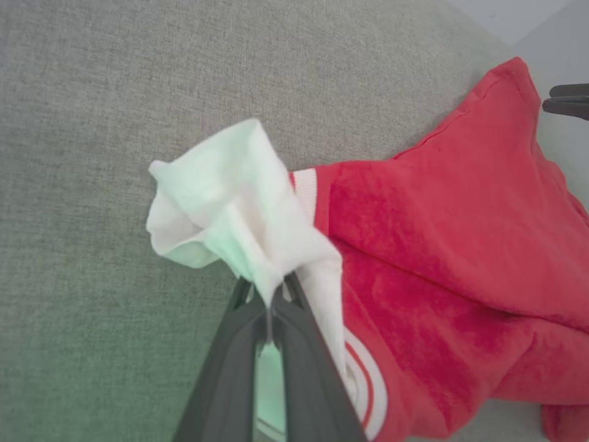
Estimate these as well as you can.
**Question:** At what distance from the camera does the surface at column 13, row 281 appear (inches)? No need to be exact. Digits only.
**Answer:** 4

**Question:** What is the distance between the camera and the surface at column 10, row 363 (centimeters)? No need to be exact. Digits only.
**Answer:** 9

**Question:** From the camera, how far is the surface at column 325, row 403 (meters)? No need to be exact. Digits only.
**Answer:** 0.06

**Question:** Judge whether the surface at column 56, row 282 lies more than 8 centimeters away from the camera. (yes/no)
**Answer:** Yes.

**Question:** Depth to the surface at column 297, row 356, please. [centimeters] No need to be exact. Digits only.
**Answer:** 7

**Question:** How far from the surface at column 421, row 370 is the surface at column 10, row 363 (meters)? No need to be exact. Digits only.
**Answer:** 0.16

